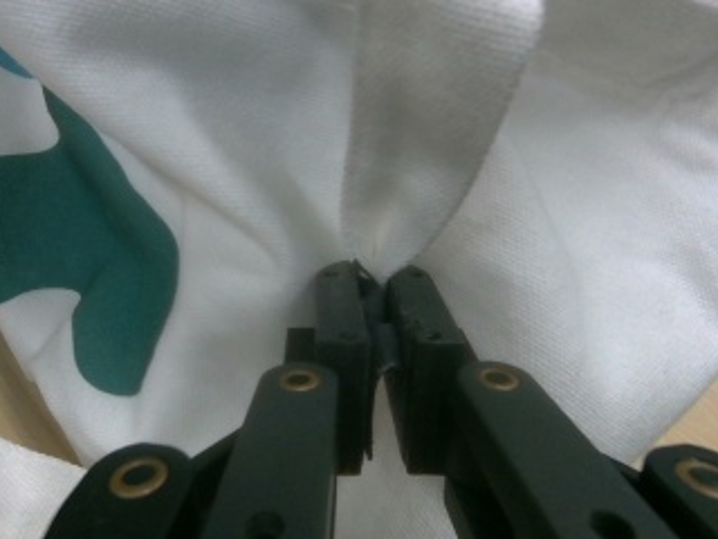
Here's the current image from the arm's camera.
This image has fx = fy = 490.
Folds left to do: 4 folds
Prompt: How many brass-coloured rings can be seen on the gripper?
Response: Four rings

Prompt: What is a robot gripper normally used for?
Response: It is normally used for grasping and holding objects so they can be moved.

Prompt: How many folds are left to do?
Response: There are 4 folds left to do.

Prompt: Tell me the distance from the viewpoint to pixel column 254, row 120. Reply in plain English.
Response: In camera coordinates, pixel column 254, row 120 has a depth of 0.108 metres.

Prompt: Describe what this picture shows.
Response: A black two-fingered gripper is pinching white textured fabric with a green printed shape on its left side, above a light brown surface.

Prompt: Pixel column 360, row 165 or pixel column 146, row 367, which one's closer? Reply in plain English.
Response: Depth-wise, of pixel column 146, row 367 and pixel column 360, row 165, the nearer is pixel column 360, row 165.

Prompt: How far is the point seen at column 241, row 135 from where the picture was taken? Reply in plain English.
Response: The distance between the camera and the point seen at column 241, row 135 comes out to 0.110 metres.

